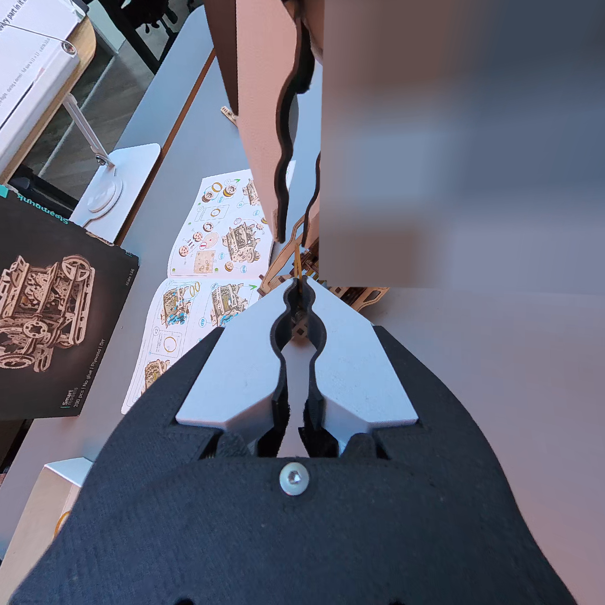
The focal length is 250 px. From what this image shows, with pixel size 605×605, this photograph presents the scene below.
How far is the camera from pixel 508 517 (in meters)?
0.048

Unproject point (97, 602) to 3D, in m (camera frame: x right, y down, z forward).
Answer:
(-0.030, 0.044, 0.037)

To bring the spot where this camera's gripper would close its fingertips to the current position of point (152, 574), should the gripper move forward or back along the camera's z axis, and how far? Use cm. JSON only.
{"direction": "back", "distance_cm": 11.3}

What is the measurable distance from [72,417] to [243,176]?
34.7cm

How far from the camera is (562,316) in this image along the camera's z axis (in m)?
0.159

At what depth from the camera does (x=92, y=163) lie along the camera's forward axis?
98.18 inches

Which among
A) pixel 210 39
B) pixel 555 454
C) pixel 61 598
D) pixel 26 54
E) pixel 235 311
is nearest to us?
pixel 61 598

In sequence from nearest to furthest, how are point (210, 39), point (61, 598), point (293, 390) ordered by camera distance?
point (61, 598) → point (293, 390) → point (210, 39)

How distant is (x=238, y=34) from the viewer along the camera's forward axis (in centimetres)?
10.0

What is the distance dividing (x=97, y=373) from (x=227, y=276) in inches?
7.74

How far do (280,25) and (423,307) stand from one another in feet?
0.574

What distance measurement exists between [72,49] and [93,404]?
0.411 metres

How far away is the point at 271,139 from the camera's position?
0.118 metres

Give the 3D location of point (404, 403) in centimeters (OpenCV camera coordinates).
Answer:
(2.7, 2.7, 6.8)

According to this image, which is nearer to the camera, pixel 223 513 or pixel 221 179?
pixel 223 513

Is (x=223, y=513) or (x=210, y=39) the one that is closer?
(x=223, y=513)

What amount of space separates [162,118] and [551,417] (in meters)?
0.649

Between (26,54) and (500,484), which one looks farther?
(26,54)

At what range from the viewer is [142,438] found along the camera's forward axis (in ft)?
0.200

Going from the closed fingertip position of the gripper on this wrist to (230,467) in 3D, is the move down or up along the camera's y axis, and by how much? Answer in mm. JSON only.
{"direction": "down", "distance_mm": 48}

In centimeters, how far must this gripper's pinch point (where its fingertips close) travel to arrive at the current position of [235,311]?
11.7

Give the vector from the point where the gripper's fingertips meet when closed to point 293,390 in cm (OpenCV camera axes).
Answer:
(-0.7, 8.6, 5.3)

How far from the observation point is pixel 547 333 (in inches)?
6.26

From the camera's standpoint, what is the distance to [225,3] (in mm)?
96

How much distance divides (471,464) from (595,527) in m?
0.151

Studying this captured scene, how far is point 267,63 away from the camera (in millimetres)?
103

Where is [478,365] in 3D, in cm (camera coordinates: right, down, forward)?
(11.5, 4.1, 16.7)
